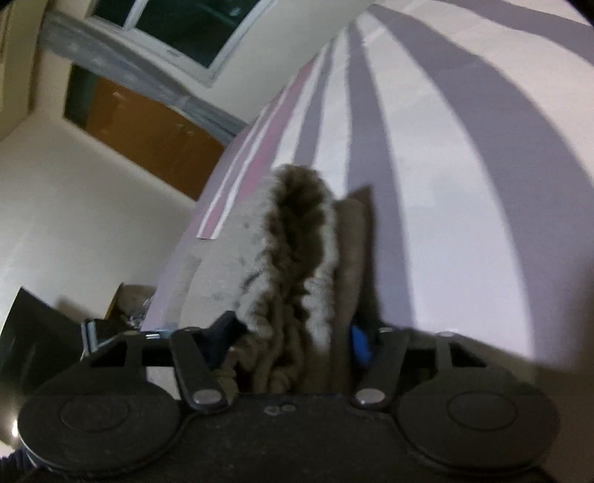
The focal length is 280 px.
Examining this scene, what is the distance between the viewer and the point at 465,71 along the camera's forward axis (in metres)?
0.143

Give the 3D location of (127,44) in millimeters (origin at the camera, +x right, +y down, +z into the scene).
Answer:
(-1301, -1647, 1404)

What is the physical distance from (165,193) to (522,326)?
287.6 cm

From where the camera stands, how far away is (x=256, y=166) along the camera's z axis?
0.521 meters

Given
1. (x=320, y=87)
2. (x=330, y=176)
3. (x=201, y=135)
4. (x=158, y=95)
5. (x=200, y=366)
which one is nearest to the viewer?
(x=200, y=366)

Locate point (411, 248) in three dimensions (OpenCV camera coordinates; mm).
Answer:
(61, -2, 132)

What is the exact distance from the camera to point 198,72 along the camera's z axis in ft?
5.494

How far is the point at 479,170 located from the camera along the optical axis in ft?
0.365

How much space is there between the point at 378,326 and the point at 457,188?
81mm

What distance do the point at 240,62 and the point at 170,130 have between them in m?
0.860

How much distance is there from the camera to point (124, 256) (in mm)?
2044

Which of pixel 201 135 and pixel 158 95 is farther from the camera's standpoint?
pixel 201 135

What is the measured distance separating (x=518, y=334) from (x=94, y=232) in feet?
8.459

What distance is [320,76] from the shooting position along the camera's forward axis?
534 millimetres

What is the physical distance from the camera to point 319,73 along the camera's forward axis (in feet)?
1.842

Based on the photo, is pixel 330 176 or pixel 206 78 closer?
pixel 330 176

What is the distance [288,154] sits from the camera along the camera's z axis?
0.383m

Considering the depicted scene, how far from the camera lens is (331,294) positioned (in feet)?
0.417

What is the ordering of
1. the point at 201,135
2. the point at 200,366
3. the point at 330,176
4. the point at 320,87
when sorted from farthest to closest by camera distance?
the point at 201,135, the point at 320,87, the point at 330,176, the point at 200,366

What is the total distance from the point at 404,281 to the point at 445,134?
9.8 cm

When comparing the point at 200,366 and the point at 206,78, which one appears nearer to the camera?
the point at 200,366

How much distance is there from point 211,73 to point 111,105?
1040 millimetres

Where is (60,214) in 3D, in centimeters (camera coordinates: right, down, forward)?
(-200.5, -33.6, 173.8)
